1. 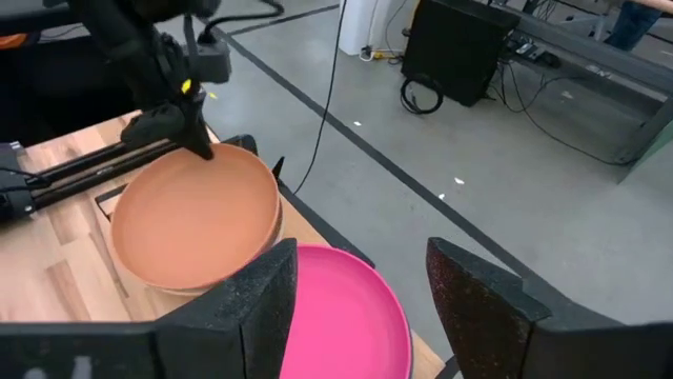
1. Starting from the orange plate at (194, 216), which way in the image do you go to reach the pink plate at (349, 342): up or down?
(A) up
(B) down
B
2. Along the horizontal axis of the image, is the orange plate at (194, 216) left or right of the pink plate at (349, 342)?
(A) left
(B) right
A
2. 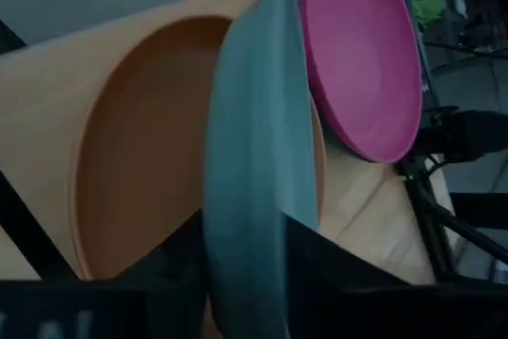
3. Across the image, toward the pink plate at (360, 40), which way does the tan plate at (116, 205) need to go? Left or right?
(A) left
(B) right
B
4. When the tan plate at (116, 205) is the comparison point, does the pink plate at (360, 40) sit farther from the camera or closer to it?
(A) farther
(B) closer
A
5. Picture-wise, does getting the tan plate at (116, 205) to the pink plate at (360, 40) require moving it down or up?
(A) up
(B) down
A
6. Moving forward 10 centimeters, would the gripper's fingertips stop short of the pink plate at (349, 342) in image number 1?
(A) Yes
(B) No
A
